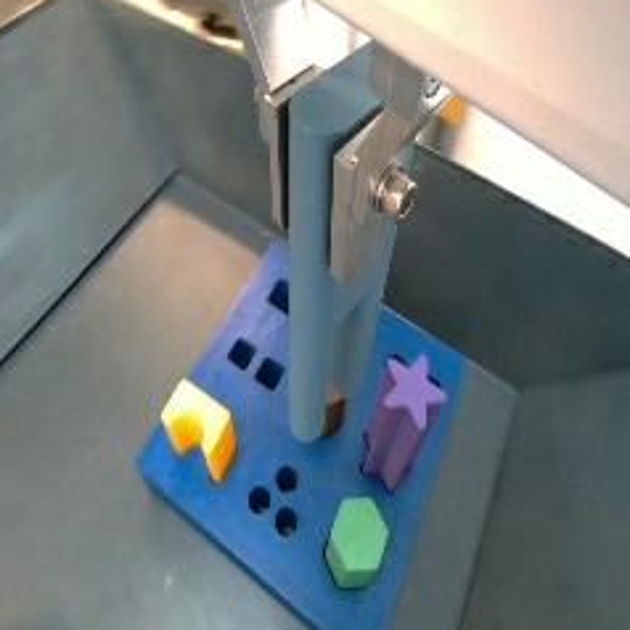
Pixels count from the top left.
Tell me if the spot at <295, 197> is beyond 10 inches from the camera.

no

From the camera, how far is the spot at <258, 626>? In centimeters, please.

roughly 35.1 centimeters

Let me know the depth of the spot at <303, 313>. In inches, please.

roughly 6.8 inches

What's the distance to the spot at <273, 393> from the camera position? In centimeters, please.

roughly 39.1 centimeters

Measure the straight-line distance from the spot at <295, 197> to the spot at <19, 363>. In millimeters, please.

roughly 446 millimeters

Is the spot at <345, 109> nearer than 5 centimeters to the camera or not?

no

